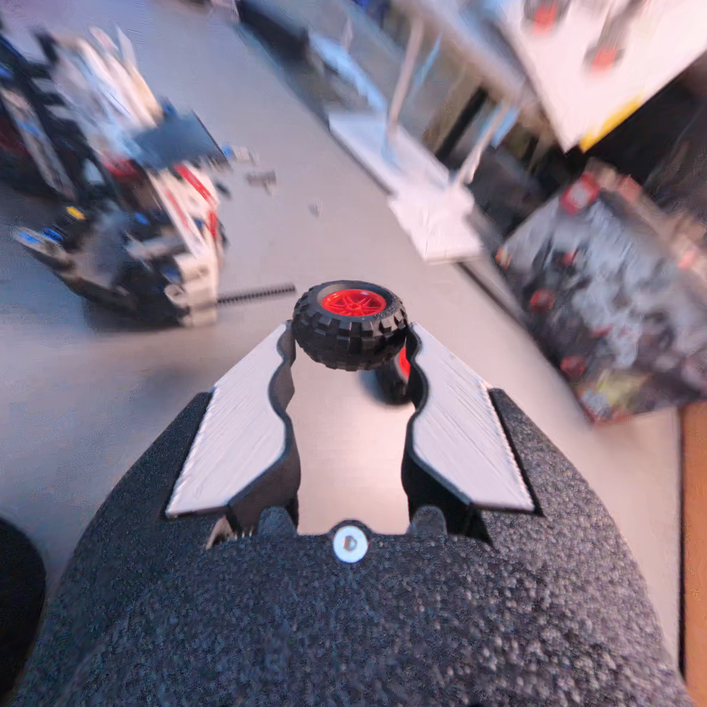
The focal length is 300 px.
Question: How far does the spot at pixel (96, 79) lie from the point of view of this shot (mm)? Return JSON.
Answer: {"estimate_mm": 145}

Question: Please tell me the depth of the spot at pixel (405, 159) as seen from the camera. Use mm. Return JSON.
Answer: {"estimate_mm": 449}

Question: Let me know the depth of the spot at pixel (372, 141). Use mm. Return JSON.
Answer: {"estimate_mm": 447}

